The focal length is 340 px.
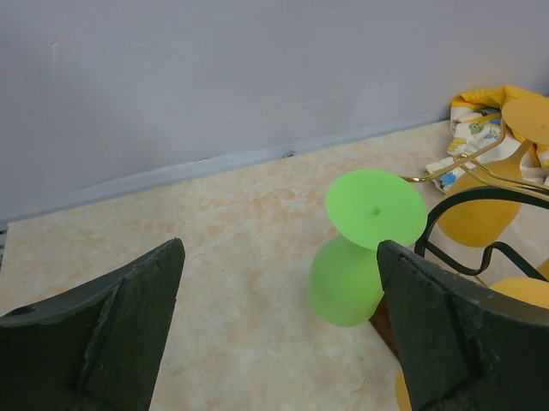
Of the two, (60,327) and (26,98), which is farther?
(26,98)

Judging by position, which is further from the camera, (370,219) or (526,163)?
(526,163)

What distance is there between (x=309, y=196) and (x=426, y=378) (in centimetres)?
48.5

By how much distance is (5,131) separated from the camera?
46.6 cm

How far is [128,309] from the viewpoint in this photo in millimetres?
97

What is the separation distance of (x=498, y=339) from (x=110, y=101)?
53.0 cm

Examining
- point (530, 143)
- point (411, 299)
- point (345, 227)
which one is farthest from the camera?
point (530, 143)

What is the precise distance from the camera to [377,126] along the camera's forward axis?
2.206 feet

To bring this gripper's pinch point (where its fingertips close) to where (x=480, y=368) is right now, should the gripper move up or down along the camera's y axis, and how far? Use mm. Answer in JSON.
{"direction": "down", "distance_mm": 17}

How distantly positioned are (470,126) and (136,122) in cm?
57.8

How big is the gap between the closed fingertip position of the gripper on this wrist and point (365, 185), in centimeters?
14.5

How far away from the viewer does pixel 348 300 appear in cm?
31.9

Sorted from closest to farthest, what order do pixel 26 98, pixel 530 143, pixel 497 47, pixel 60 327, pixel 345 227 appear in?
pixel 60 327 < pixel 345 227 < pixel 530 143 < pixel 26 98 < pixel 497 47

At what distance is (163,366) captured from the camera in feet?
1.411

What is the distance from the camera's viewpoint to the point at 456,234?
1.444 ft

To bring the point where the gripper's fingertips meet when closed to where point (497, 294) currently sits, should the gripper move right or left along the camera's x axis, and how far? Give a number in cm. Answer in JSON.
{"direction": "right", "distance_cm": 5.6}

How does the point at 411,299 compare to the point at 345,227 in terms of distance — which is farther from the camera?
the point at 345,227

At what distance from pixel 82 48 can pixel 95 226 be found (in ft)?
0.900

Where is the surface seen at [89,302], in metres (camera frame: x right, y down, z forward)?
(-0.046, 0.024, 0.081)

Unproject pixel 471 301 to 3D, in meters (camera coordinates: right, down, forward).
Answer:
(0.046, 0.023, 0.079)

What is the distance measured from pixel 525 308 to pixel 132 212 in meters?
0.575

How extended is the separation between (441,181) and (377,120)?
18.7 centimetres

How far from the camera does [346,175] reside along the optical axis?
0.279m

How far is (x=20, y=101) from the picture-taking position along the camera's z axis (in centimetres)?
43.9

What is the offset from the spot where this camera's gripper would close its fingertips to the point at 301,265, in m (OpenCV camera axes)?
(0.033, 0.071, 0.358)

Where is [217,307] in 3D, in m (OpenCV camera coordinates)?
(-0.087, 0.144, 0.473)

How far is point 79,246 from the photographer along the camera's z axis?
0.529 meters
